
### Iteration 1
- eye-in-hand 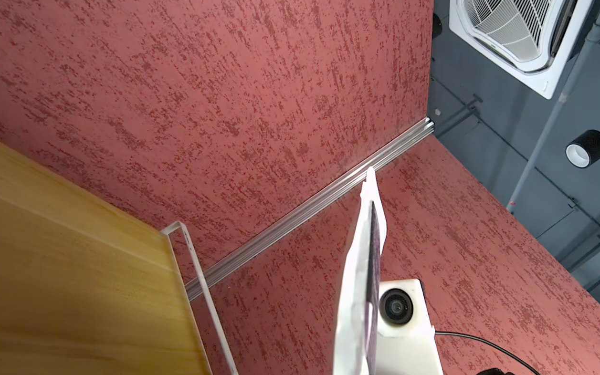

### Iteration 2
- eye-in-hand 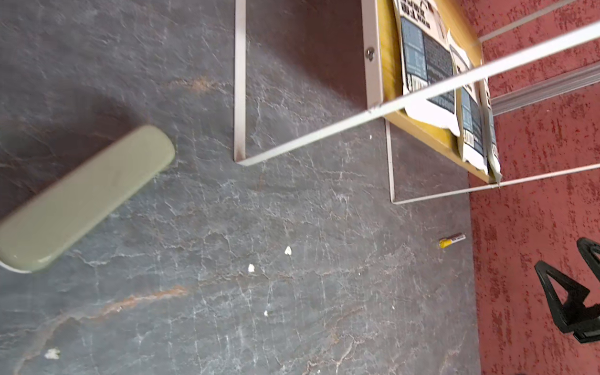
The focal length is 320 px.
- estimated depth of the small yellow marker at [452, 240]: 25.1 inches
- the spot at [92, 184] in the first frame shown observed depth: 24.3 inches
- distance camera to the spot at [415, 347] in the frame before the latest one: 7.3 inches
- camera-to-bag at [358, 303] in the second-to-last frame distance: 3.4 inches
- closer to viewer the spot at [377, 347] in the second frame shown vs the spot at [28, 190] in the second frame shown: The spot at [28, 190] in the second frame shown
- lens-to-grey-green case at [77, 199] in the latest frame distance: 7.8 inches
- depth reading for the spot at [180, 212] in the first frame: 29.6 inches
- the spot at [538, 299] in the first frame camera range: 25.4 inches
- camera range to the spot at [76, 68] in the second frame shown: 9.9 inches
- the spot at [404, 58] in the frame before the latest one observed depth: 28.1 inches
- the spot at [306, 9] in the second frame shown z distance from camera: 17.4 inches
